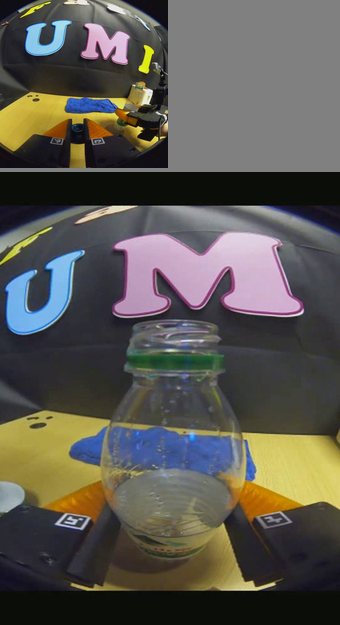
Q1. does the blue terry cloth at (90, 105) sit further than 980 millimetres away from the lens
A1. No

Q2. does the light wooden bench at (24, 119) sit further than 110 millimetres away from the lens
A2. Yes

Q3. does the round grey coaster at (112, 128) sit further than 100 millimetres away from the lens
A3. Yes

